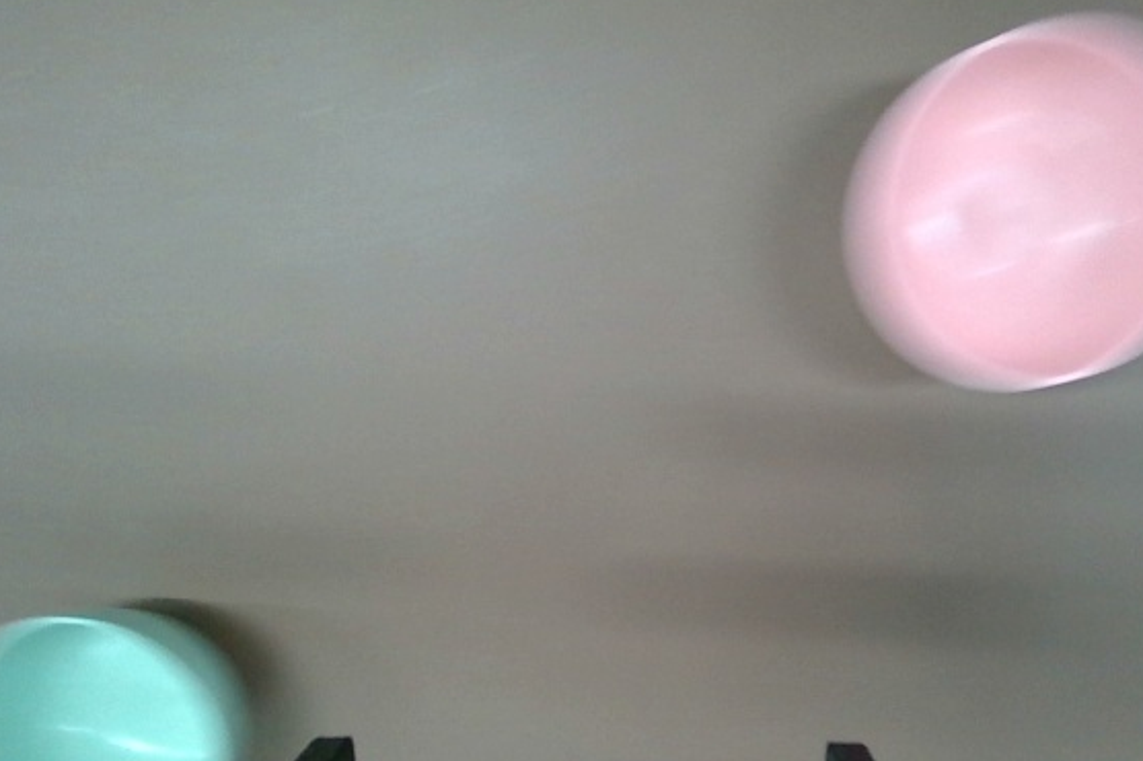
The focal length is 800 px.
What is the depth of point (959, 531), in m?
0.394
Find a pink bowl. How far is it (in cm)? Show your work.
Location: (1047, 202)
Edges: (970, 47), (1126, 360)
Apparent size = √((1126 − 970)² + (360 − 47)²) = 350 px
Real size ≈ 13.7 cm
Depth = focal length × real size / apparent size = 800 × 13.7 / 350 = 31.3 cm
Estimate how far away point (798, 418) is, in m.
0.387
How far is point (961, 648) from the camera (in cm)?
40.8
